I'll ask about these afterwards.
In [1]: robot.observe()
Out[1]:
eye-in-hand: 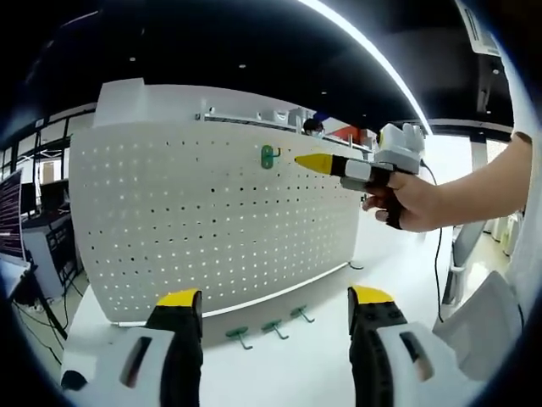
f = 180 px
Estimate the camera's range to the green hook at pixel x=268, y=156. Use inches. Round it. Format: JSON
{"estimate_in": 13}
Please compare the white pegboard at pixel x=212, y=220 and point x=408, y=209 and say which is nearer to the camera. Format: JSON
{"estimate": "point x=408, y=209"}
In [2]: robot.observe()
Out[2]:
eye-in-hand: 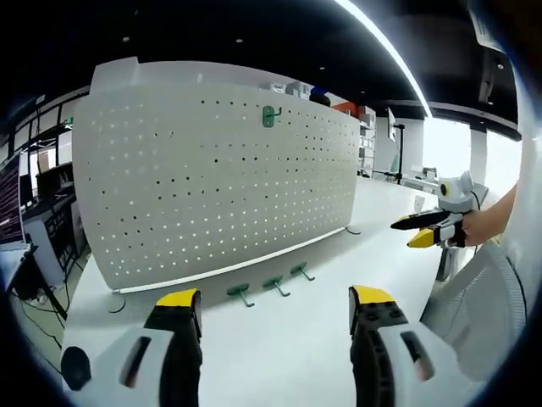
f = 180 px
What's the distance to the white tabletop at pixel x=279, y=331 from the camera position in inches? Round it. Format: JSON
{"estimate_in": 9}
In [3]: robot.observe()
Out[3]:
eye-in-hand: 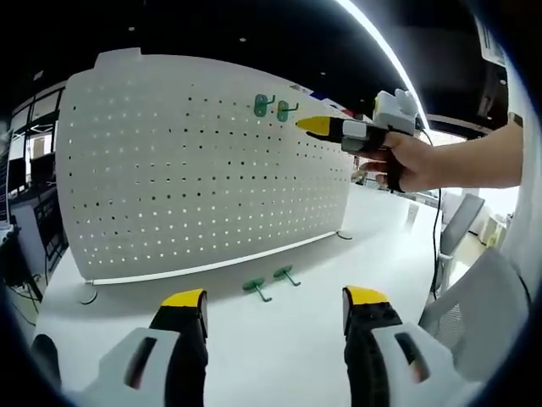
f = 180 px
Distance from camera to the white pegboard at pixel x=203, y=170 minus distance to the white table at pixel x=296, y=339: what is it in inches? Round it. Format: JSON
{"estimate_in": 3}
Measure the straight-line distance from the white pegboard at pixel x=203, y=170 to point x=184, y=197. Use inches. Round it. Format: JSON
{"estimate_in": 2}
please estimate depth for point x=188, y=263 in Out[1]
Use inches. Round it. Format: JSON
{"estimate_in": 11}
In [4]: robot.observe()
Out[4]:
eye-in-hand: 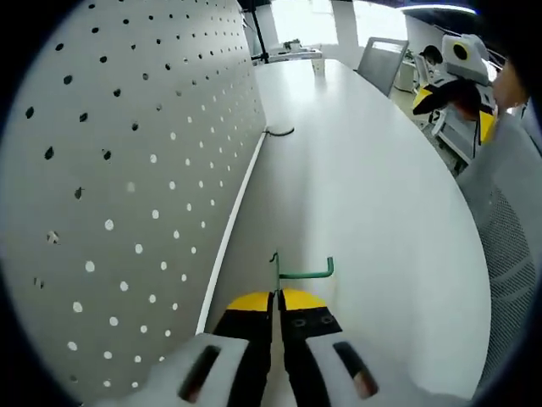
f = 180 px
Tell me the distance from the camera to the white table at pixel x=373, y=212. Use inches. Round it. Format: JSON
{"estimate_in": 7}
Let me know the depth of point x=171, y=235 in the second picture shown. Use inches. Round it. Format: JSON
{"estimate_in": 11}
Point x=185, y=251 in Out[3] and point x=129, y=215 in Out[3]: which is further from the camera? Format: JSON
{"estimate": "point x=185, y=251 in Out[3]"}
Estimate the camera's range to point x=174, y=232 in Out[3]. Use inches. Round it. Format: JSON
{"estimate_in": 11}
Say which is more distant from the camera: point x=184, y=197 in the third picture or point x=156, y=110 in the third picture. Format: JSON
{"estimate": "point x=184, y=197 in the third picture"}
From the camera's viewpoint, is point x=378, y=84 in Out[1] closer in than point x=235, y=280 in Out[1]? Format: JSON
{"estimate": false}
